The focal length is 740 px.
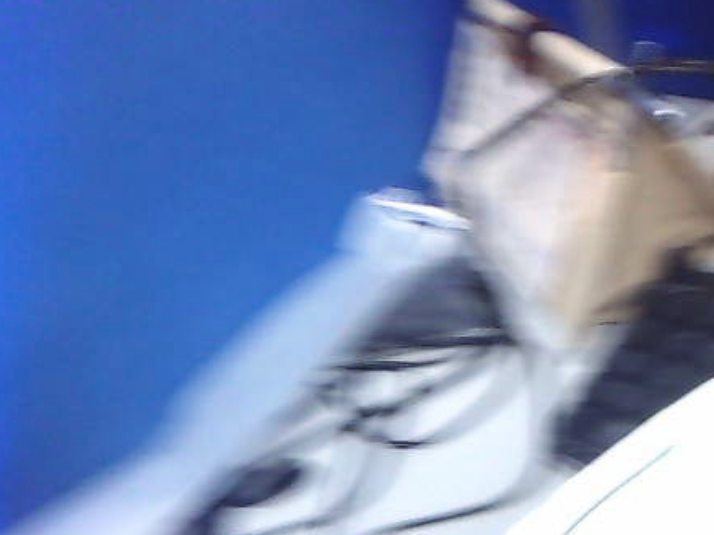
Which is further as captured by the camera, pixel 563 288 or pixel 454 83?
pixel 454 83

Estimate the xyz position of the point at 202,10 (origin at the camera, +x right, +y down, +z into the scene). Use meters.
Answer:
(-0.086, -0.144, 0.429)

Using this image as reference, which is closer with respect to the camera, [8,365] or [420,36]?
[8,365]

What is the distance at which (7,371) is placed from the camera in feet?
1.391

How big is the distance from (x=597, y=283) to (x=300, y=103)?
0.217 m

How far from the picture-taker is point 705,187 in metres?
0.381

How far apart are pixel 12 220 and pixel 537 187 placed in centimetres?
28.6

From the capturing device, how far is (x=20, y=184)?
0.401m

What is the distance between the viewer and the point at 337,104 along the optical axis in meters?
0.491

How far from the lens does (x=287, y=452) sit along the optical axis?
44.7 centimetres

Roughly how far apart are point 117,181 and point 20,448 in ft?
0.547

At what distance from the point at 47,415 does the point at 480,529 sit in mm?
261

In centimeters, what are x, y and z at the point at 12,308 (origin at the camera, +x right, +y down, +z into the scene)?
(-18.8, 2.3, 41.5)

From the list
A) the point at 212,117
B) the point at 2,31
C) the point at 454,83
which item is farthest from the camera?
the point at 454,83

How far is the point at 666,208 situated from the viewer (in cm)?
37.7

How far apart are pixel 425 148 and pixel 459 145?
0.126ft

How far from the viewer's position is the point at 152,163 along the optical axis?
1.432 feet

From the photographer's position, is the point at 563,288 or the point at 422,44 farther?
the point at 422,44

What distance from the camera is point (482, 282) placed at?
451mm

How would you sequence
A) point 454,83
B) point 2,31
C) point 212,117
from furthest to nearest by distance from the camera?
point 454,83 → point 212,117 → point 2,31

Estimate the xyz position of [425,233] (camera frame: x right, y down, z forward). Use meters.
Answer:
(0.043, -0.021, 0.459)

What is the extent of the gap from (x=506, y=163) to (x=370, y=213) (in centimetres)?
11.5

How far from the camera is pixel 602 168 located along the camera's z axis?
36.7 centimetres
